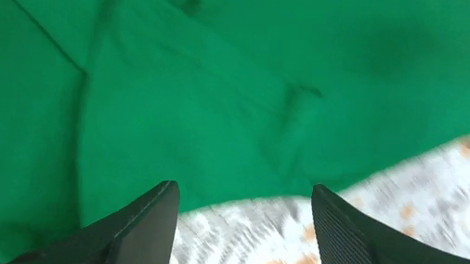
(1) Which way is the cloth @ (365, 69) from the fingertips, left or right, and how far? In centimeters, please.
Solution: To be in line with the cloth @ (365, 69), the fingertips should slide 9.7 cm right.
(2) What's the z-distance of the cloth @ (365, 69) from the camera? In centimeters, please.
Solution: The camera's distance to the cloth @ (365, 69) comes out to 29.3 cm.
